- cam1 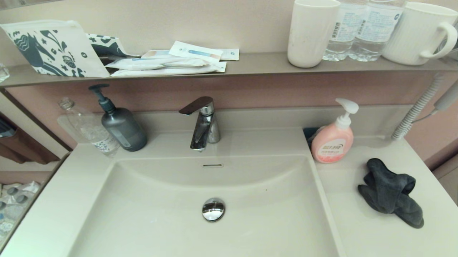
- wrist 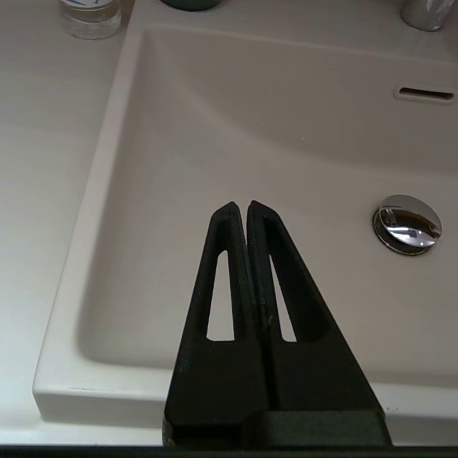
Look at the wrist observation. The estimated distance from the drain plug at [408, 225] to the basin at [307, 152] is 0.123m.
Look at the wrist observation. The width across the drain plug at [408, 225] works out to 0.062m.
